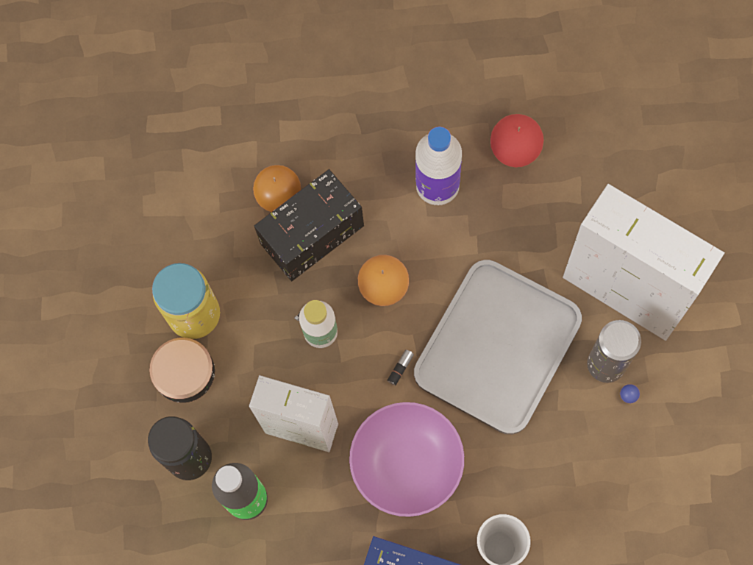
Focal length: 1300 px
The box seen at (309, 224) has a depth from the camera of 1.77m.
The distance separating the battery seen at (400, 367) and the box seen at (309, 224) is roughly 0.23m.
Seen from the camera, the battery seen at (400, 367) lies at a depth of 1.77m.
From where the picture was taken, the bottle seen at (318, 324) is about 1.72m away.
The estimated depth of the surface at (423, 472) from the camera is 1.74m.
